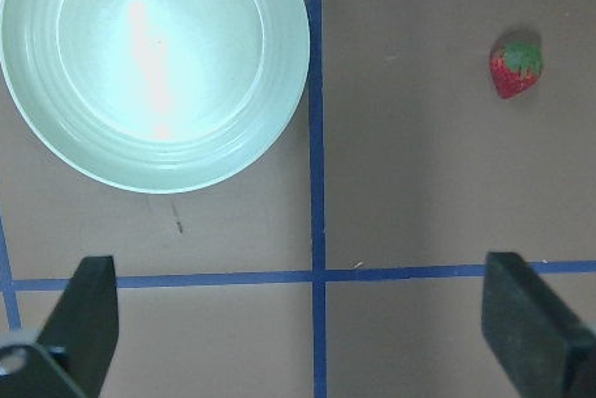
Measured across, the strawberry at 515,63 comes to 0.032 m.
